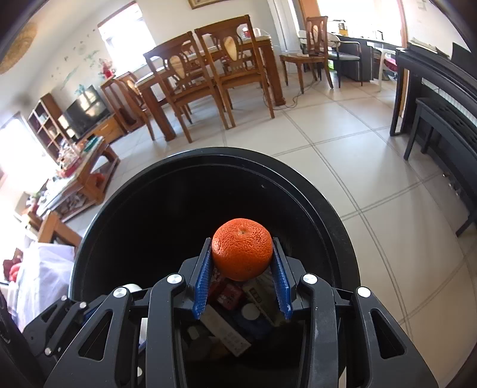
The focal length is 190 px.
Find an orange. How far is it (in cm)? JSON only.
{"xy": [242, 249], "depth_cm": 9.8}
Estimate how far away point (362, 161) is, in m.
1.038
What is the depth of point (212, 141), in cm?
162.0
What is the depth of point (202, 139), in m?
1.699
